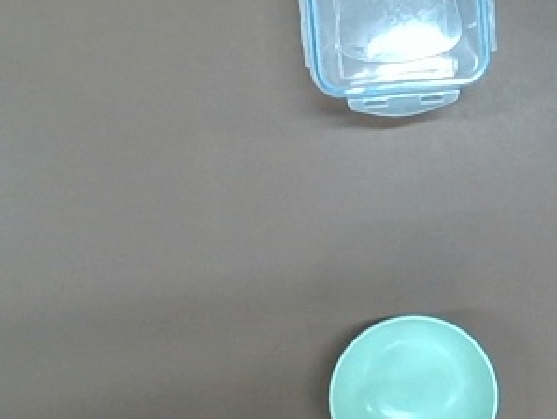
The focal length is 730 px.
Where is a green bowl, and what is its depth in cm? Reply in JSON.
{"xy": [415, 397], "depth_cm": 62.2}
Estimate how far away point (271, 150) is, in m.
0.599
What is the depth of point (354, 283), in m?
0.614
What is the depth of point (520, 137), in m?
0.598
